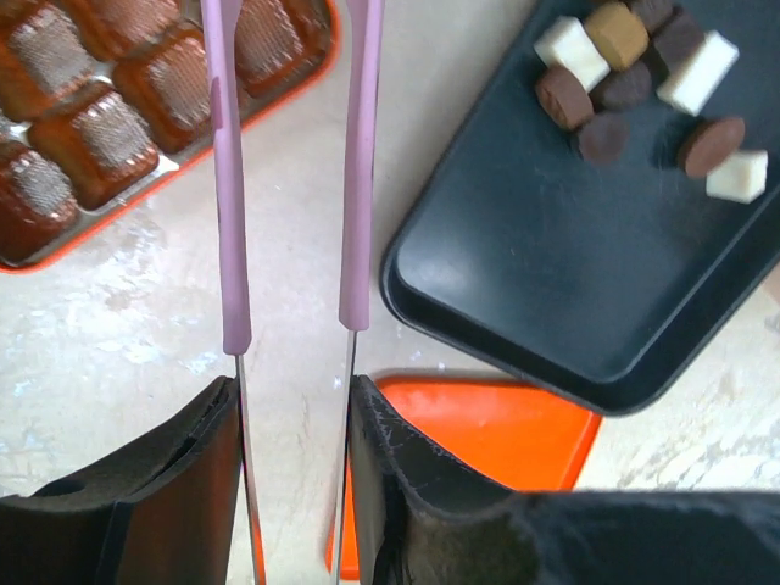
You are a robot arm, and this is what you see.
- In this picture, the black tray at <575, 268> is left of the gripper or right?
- It's right for the black tray.
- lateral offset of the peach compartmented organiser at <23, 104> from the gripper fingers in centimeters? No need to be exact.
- For the peach compartmented organiser: 12cm left.
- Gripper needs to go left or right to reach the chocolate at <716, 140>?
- From what I can see, right.
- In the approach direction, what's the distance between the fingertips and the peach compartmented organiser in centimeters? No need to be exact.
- Estimated 13cm.
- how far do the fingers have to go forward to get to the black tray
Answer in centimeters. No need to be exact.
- Approximately 16cm.
